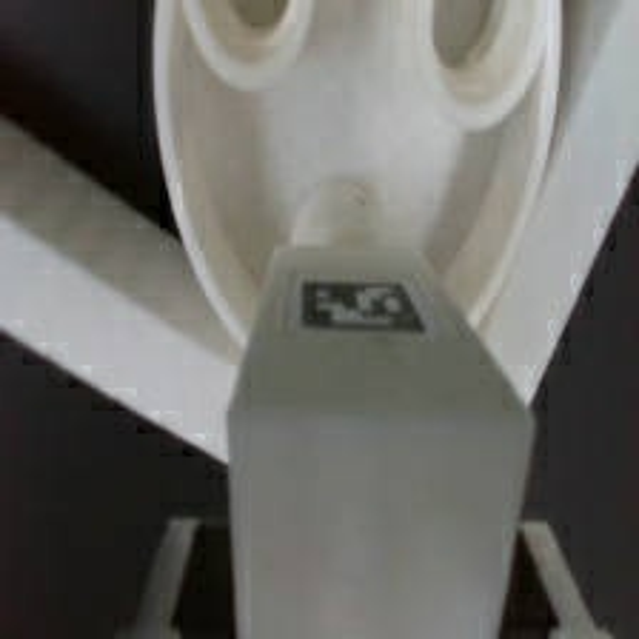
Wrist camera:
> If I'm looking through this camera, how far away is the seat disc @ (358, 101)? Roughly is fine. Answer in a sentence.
I'd estimate 0.14 m.
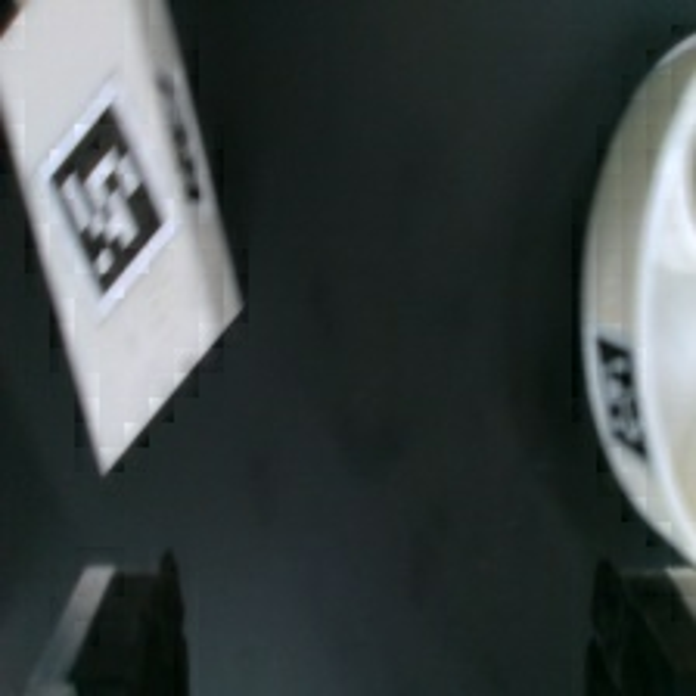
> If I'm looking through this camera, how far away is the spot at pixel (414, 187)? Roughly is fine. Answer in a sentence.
I'd estimate 0.16 m.
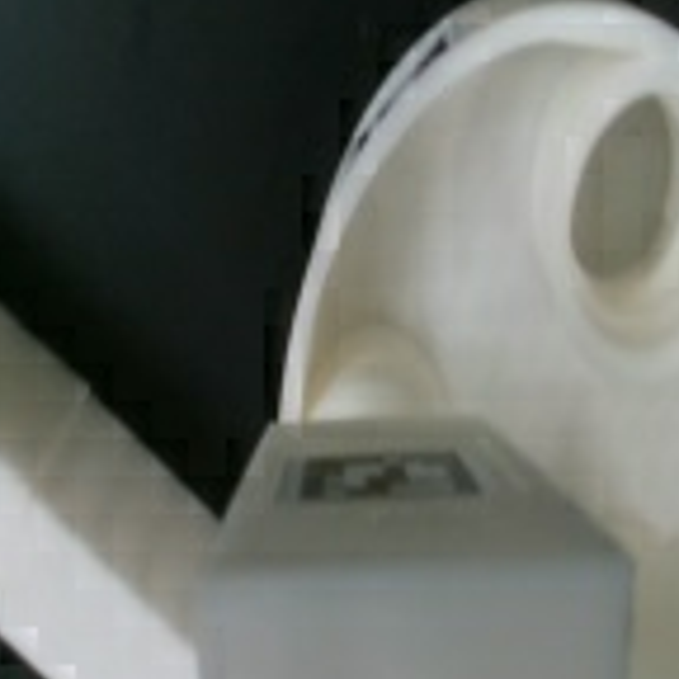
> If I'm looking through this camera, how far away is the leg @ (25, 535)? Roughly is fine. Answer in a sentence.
I'd estimate 0.15 m.
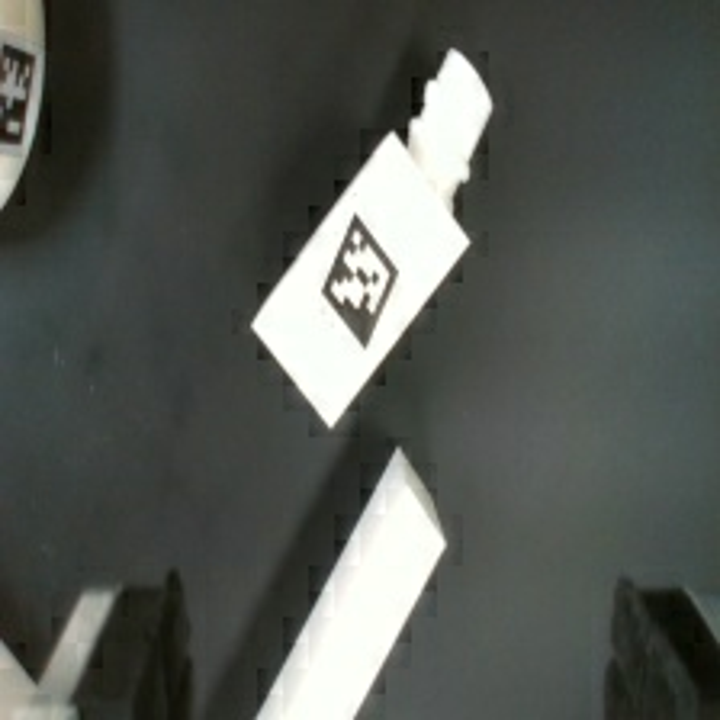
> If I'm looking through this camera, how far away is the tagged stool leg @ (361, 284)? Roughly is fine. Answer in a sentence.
I'd estimate 0.18 m.
